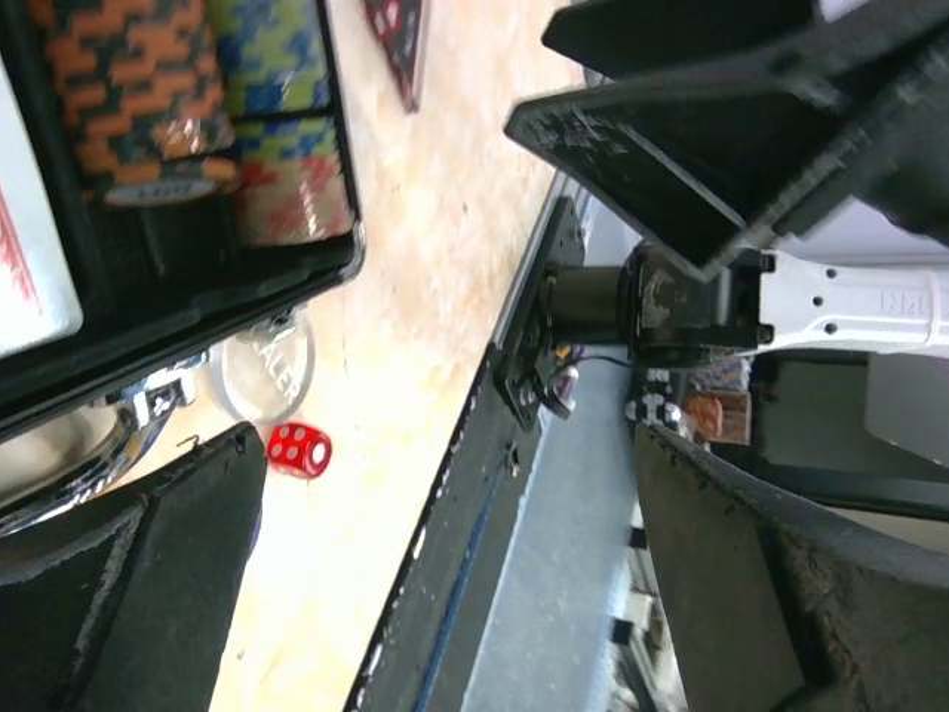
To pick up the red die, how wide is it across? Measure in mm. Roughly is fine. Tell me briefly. Around 24 millimetres across.
